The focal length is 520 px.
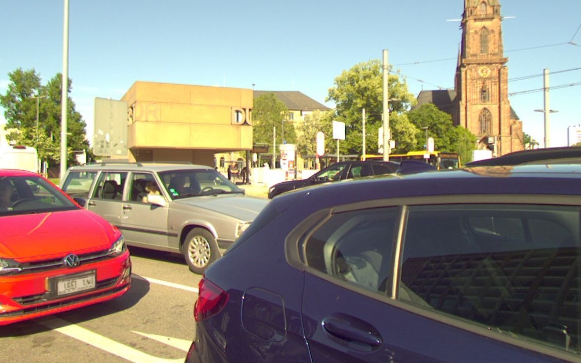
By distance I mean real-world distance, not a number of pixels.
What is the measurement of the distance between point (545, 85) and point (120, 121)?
83.3 feet

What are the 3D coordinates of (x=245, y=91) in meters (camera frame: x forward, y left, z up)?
(40.35, 3.59, 6.92)

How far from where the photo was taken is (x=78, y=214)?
5.35m

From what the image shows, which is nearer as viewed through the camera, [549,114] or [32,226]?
[32,226]

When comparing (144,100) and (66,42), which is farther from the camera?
(144,100)

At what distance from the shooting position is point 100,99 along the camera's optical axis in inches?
567

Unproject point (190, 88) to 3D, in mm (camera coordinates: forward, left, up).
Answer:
(38556, 7583, 6912)

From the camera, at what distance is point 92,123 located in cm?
1415

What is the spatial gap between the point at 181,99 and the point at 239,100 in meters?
4.58

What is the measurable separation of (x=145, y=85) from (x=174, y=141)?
4507 mm

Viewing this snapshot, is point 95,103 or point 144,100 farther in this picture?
point 144,100

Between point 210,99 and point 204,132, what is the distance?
249cm

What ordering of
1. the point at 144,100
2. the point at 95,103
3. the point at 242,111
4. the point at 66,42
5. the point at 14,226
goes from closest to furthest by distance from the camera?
1. the point at 14,226
2. the point at 95,103
3. the point at 66,42
4. the point at 144,100
5. the point at 242,111

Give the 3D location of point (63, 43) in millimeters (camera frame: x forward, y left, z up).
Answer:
(15851, 7185, 4245)

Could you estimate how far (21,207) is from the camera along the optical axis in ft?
20.0

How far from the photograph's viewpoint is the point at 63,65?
15918mm

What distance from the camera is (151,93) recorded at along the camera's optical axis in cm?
3735

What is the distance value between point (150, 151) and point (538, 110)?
91.1 ft

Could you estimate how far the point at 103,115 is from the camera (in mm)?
14498

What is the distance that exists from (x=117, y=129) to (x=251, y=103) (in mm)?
26110

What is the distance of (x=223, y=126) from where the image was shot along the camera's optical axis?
1562 inches

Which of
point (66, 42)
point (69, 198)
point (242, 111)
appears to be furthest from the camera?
point (242, 111)

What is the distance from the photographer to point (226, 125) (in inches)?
1566
